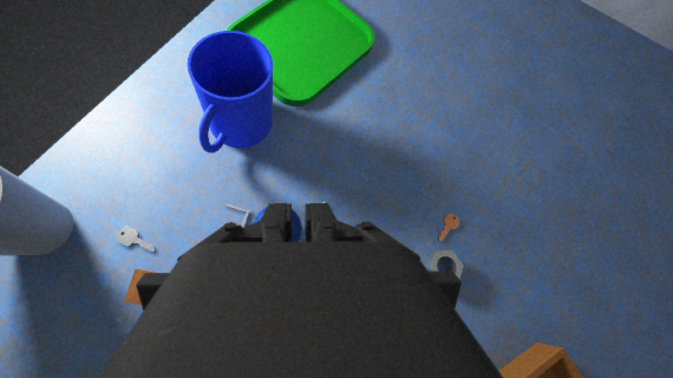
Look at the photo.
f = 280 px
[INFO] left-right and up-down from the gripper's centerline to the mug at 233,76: Left by 85 mm / up by 70 mm.
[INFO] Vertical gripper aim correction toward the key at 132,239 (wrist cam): Down.
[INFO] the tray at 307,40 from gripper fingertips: 403 mm.
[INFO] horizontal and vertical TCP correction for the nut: Right by 190 mm / down by 147 mm.
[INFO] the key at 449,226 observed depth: 376 mm.
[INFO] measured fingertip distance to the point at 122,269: 288 mm.
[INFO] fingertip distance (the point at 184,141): 300 mm.
